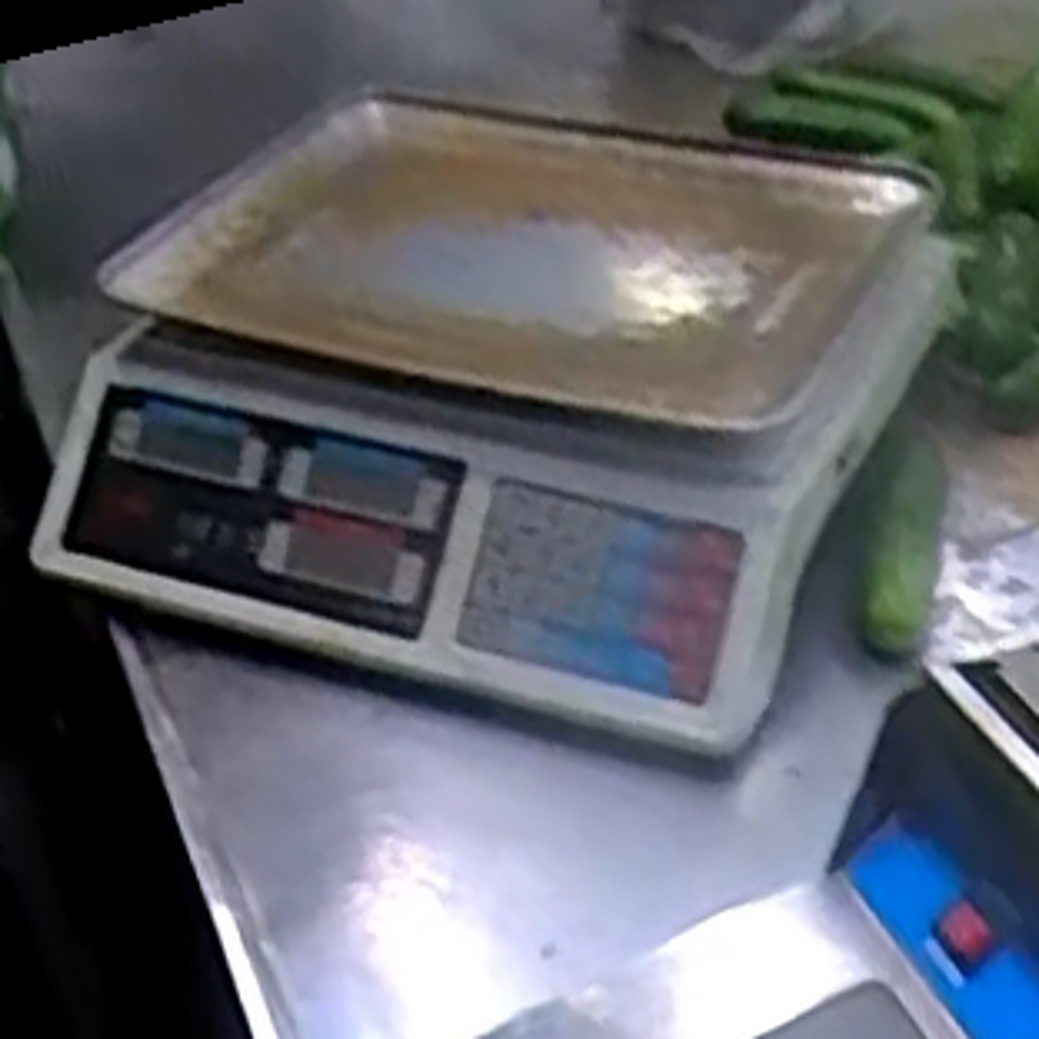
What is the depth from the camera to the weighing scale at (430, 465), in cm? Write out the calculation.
Edges: (98, 280), (856, 472)
True size across the line of sight ~ 36.9 cm
Size in pixels = sqrt((856 - 98)**2 + (472 - 280)**2) = 782 px
Focal length ~ 1960 px
Depth = focal length * true size / size in pixels = 1960 * 36.9 / 782 = 92.5 cm
